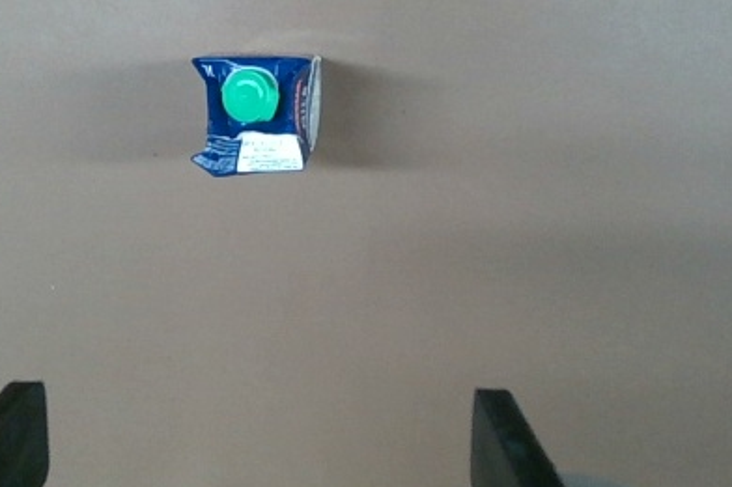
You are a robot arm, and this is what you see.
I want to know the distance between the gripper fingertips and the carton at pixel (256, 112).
0.275 meters
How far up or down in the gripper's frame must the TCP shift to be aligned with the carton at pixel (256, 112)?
0.064 meters up
